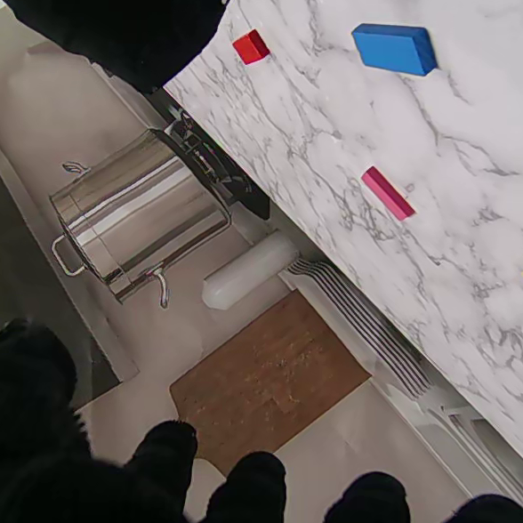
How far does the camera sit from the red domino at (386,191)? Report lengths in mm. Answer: 342 mm, roughly.
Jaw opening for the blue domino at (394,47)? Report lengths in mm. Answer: Somewhere near 20 mm.
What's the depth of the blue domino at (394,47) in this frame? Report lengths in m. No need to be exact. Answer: About 0.22 m.
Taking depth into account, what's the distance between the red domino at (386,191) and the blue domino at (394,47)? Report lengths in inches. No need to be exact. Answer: Around 5 in.
